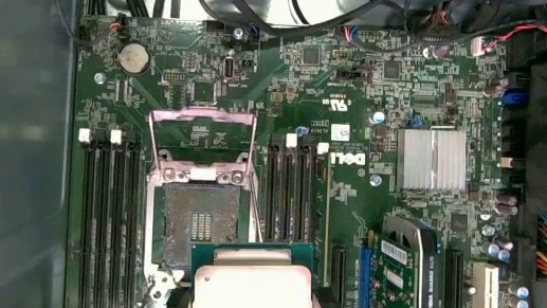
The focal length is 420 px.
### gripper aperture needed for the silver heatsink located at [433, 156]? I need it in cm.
about 4.7 centimetres

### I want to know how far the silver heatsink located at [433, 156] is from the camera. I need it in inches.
about 11.3 inches

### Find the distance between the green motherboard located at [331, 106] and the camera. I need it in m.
about 0.296 metres

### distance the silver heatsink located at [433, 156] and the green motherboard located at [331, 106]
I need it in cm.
about 7.7 centimetres

